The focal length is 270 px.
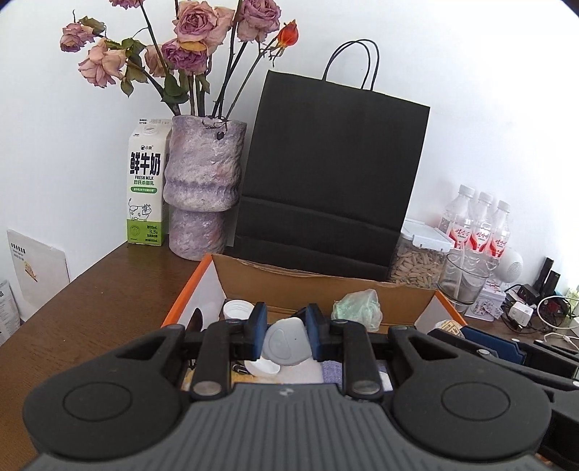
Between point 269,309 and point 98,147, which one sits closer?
point 269,309

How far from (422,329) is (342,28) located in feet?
1.782

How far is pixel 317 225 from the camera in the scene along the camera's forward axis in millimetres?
415

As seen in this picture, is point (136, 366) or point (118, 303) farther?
point (118, 303)

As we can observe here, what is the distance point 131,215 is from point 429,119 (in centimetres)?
59.3

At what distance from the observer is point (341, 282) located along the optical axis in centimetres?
34.6

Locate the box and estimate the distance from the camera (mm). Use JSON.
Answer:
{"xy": [325, 286], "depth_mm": 348}

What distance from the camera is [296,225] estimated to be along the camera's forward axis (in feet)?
1.371

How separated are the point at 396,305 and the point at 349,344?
312 mm

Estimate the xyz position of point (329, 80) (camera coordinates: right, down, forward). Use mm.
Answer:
(77, -295, 426)

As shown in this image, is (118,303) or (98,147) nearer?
(118,303)

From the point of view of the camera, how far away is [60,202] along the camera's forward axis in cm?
55.7

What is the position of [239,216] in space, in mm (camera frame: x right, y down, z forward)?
(-74, -40, 417)

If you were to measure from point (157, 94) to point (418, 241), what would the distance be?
0.571 metres

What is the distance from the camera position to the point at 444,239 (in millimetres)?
425

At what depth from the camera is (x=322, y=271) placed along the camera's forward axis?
0.437 m

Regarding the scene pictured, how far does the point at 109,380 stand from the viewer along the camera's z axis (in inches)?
2.08

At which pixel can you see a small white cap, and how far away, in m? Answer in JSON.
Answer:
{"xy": [287, 345], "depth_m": 0.127}

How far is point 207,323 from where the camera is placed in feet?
0.936
